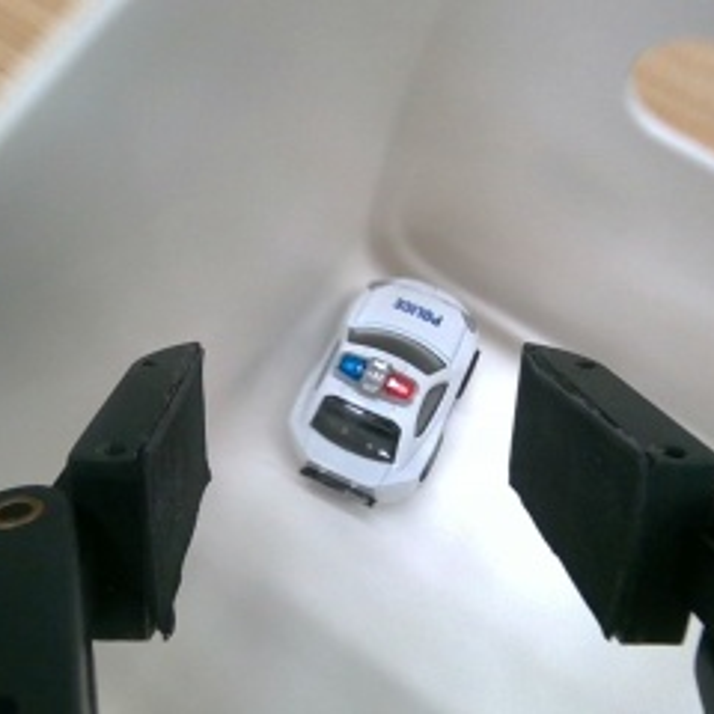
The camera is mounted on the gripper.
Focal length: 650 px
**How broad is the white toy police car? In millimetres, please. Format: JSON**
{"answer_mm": 37}

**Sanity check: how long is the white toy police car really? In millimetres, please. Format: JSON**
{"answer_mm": 63}

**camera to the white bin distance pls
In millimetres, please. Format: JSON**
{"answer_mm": 114}

